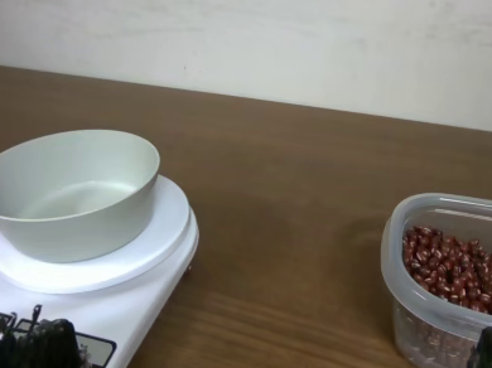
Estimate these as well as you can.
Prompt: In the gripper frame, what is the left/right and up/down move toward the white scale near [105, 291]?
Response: left by 11.8 cm, down by 10.2 cm

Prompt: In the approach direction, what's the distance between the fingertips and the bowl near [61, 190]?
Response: 22.9 cm

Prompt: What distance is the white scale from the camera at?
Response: 27.3 cm

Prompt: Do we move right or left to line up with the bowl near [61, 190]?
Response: left

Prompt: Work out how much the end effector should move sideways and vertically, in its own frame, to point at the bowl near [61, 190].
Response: left by 17.9 cm, down by 6.4 cm

